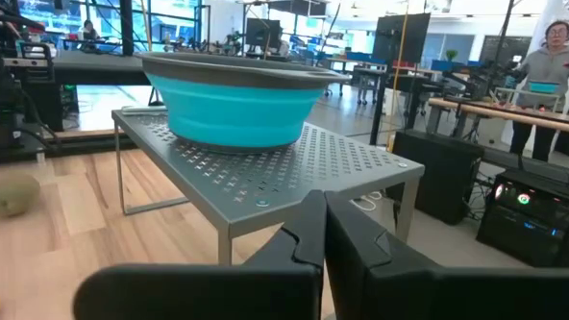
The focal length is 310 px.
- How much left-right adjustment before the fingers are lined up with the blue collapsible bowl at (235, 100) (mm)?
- Something like 61 millimetres to the left.
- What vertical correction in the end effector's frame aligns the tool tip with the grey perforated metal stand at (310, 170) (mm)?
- You'd move 62 millimetres down.
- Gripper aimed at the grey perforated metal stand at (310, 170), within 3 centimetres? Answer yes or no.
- No.
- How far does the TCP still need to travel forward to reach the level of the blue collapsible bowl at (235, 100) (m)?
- Approximately 0.151 metres.
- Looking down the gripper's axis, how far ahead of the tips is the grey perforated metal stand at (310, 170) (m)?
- Approximately 0.162 metres.
